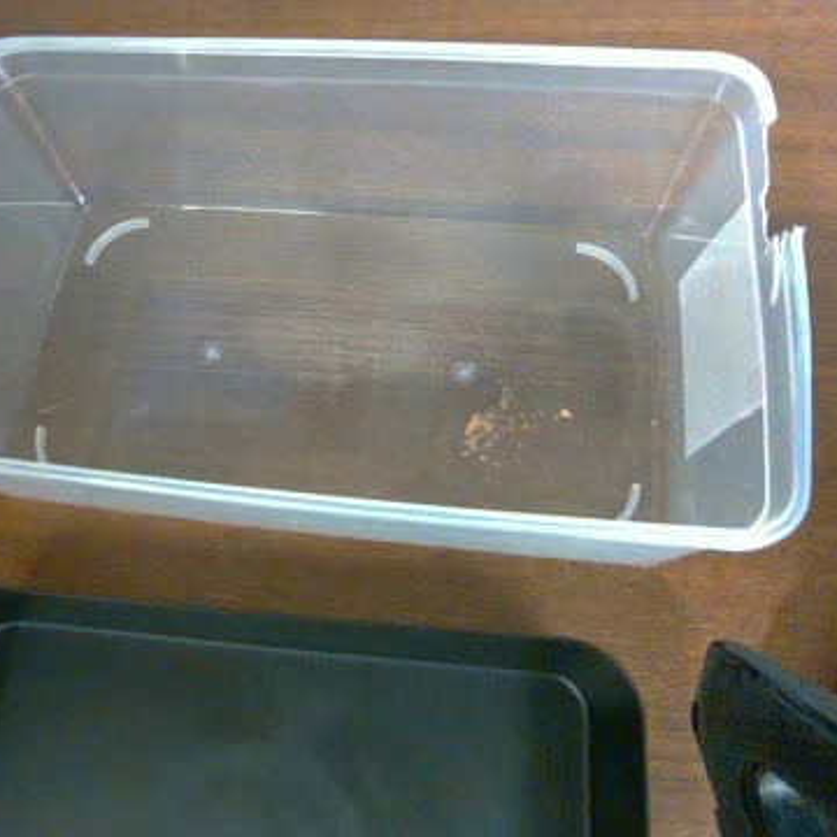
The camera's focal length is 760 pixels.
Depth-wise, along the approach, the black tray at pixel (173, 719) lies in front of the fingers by 145 millimeters.
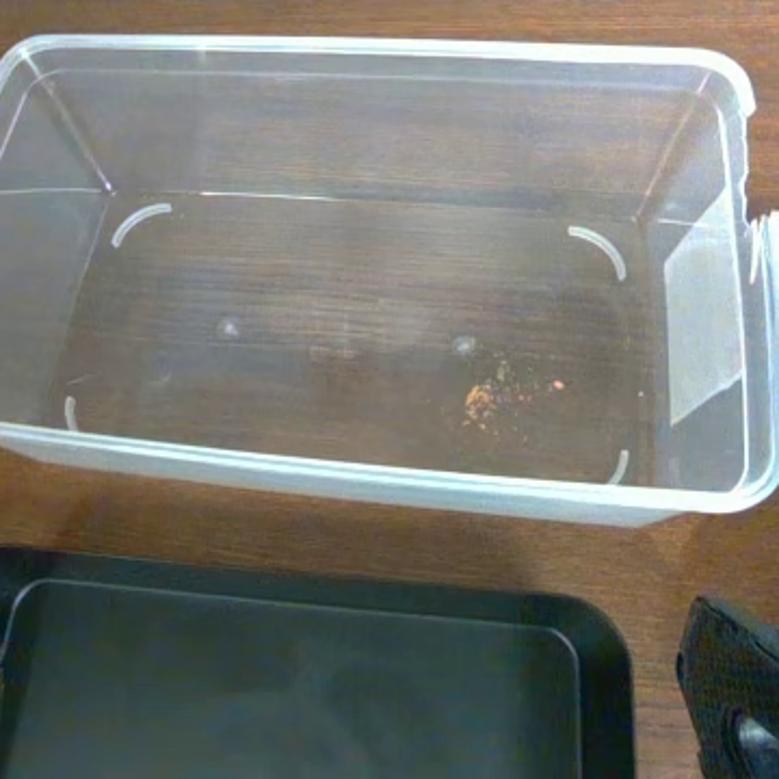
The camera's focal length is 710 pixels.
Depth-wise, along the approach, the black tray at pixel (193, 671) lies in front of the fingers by 145 millimeters.
